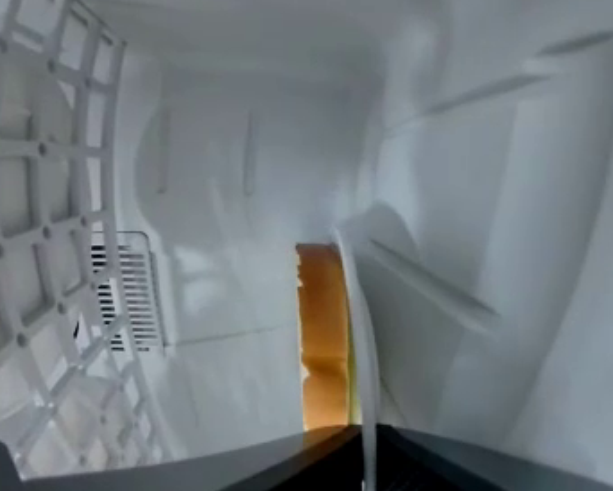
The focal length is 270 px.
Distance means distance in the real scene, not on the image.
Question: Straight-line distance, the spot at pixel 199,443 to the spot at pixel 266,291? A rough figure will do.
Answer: I'd say 180 mm.

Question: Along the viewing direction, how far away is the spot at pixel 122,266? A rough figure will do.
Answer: 199 mm or so.

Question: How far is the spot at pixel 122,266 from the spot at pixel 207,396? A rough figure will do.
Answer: It's about 133 mm.

